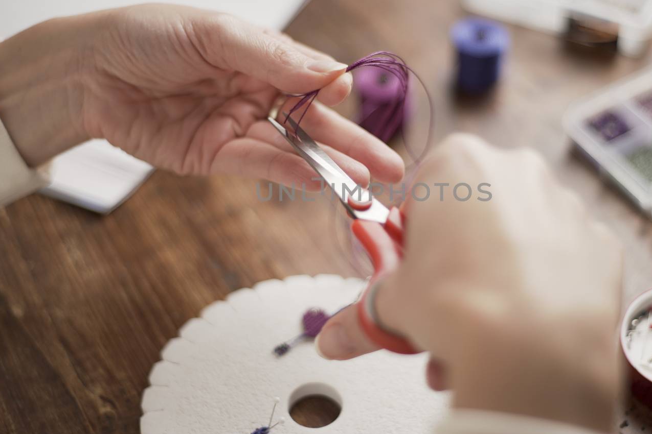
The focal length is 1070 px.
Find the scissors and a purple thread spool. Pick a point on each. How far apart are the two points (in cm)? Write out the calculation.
Scissors: at (364, 227), depth ≈ 42.4 cm
Purple thread spool: at (478, 53), depth ≈ 57.3 cm
Gap in the image plane ≈ 10.7 cm
Depth gap = 57.3 − 42.4 = 14.9 cm
Straight-line distance = √(gap in the image plane² + depth gap²) = √(10.7² + 14.9²) = 18.3 cm
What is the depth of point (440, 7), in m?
0.645
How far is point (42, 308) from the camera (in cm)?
50.5
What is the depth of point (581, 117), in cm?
57.4
